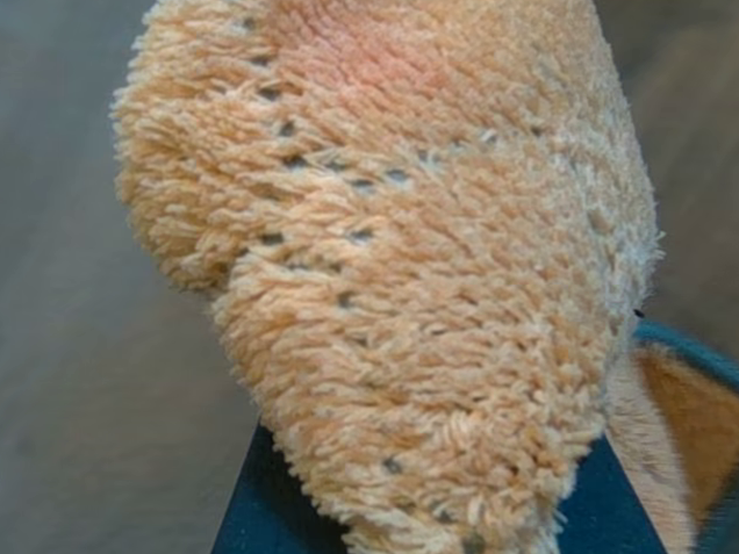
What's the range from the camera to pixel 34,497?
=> approx. 43.0cm
